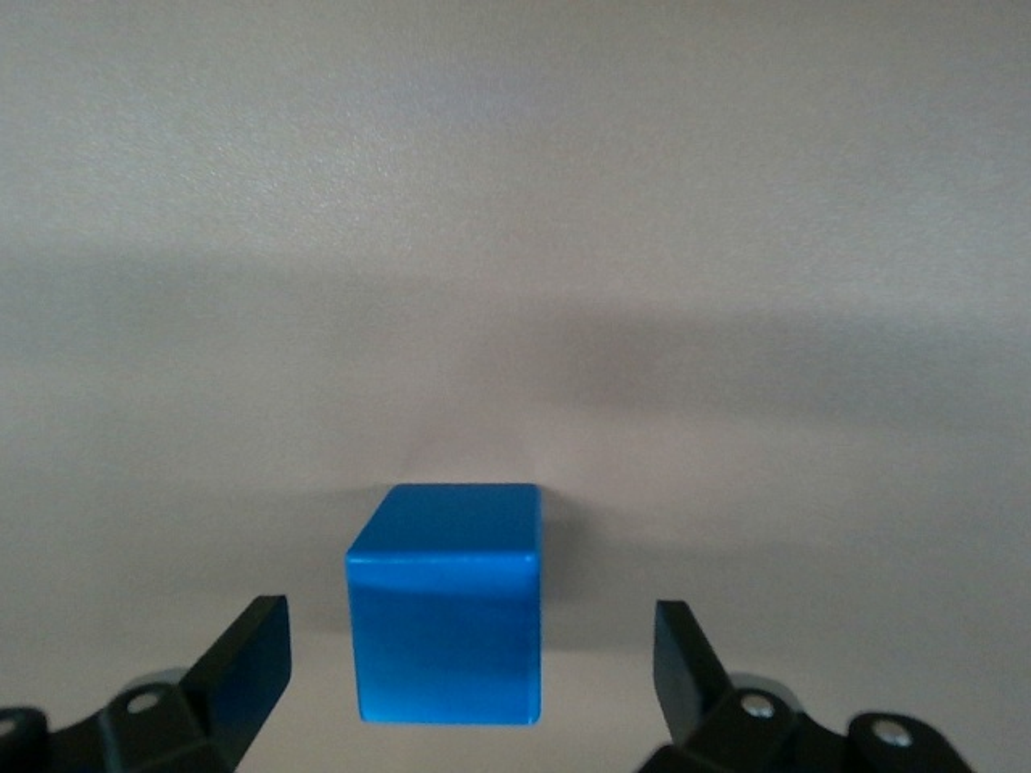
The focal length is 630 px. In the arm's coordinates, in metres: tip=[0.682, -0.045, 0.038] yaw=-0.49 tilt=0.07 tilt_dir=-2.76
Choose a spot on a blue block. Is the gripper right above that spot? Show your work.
Blue block: pixel (445, 559)
Spot straight below the gripper: (478, 615)
Error right in the picture ≈ -0.008 m
Error up in the picture ≈ 0.019 m
Picture right, in the arm's axes = (cos(yaw), sin(yaw)) = (cos(-0.49), sin(-0.49)) = (0.882, -0.471)
Picture up, in the arm's axes = (-sin(yaw), cos(yaw)) = (0.471, 0.882)
Move = error right × picture right + error up × picture up = -0.008 × (0.882, -0.471) + 0.019 × (0.471, 0.882) = (0.002, 0.021) m
Target = tip + move = (0.682, -0.045) + (0.002, 0.021) = (0.684, -0.024) m
Length of the move = √(0.002² + 0.021²) = 0.021 m
Lined up (within 0.02 m)? 0.021 ≥ 0.02, so no
